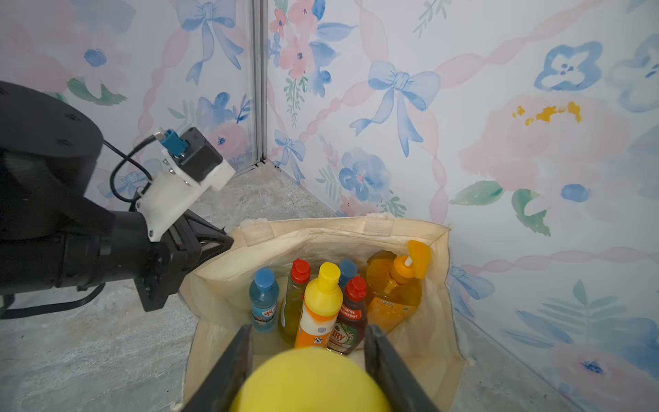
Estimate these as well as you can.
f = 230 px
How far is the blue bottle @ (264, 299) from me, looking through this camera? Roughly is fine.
Roughly 374mm.
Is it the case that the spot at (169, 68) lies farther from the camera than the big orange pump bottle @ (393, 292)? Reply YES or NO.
YES
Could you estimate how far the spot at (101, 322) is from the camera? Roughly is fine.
Depth: 432mm.
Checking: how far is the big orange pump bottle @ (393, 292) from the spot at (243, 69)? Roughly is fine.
They're about 651mm apart.
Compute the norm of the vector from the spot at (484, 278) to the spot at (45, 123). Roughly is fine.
It's about 666mm.
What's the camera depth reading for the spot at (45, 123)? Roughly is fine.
Around 126mm.
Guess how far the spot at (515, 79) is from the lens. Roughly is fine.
Approximately 351mm.
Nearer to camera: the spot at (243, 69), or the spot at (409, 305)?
Should be the spot at (409, 305).
